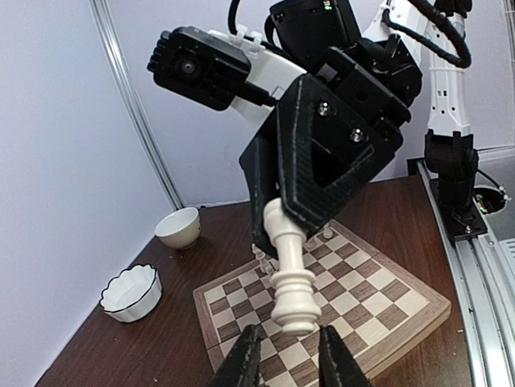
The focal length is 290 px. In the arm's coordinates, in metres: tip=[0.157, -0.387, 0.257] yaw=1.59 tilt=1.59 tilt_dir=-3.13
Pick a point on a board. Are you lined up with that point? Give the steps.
Board: pixel (379, 307)
Going straight down, the gripper lands at: (291, 338)
Error right in the image ~ 0.051 m
Error up in the image ~ 0.182 m
Image right, in the arm's axes = (cos(yaw), sin(yaw)) = (cos(1.59), sin(1.59)) = (-0.019, 1.000)
Image up, in the arm's axes = (-sin(yaw), cos(yaw)) = (-1.000, -0.019)
Move = error right * image right + error up * image up = 0.051 * (-0.019, 1.000) + 0.182 * (-1.000, -0.019) = (-0.183, 0.048) m
Target = tip + move = (0.157, -0.387) + (-0.183, 0.048) = (-0.026, -0.339) m
Length of the move = sqrt((-0.183)**2 + 0.048**2) = 0.189 m
Lined up (within 0.02 m)? 0.189 >= 0.02, so no
